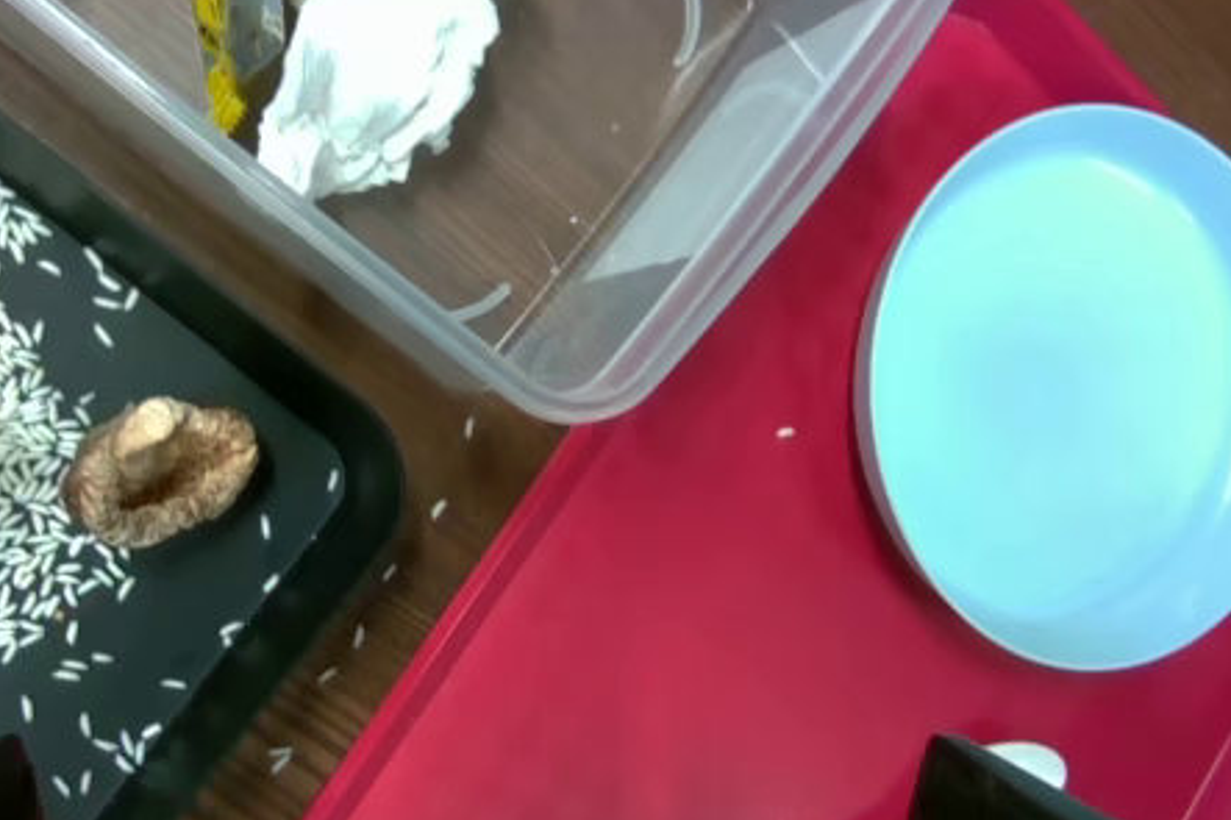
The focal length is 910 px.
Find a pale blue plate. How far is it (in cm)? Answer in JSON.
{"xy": [1087, 368], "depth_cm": 31.5}
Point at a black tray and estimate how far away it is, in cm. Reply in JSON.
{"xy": [218, 351], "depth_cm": 24.3}
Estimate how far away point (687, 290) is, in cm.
17.7
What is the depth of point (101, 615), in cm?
23.7
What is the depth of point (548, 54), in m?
0.266
